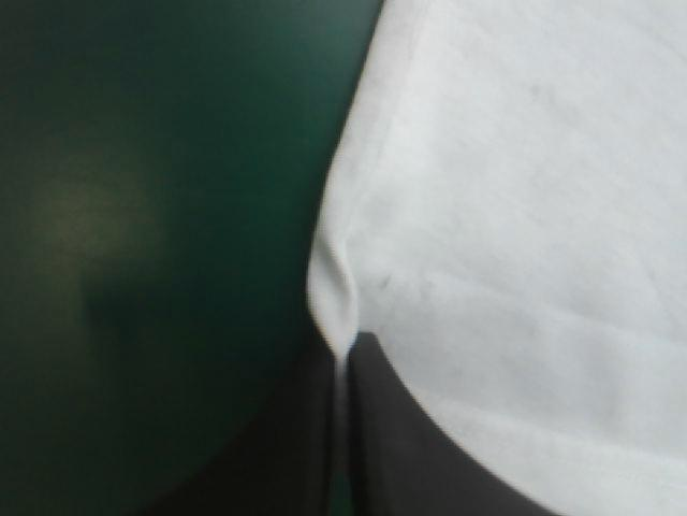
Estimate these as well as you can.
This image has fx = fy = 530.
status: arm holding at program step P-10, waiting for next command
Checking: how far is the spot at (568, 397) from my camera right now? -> Approximately 0.131 metres.
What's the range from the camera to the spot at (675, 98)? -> Approximately 0.115 metres.
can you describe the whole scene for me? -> a piece of white fabric fills most of the right side, with a folded or bunched edge running down the middle. the left side is a dark green surface with a faint soft glow on it. at the bottom, dark pointed shapes that look like gripper fingertips meet at the edge of the cloth.
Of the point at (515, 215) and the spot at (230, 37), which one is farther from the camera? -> The point at (515, 215).
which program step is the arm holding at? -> step P-10
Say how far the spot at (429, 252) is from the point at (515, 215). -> Approximately 0.021 metres.
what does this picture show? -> a close-up of white cloth against a dark green surface, with what look like dark gripper tips at its edge.
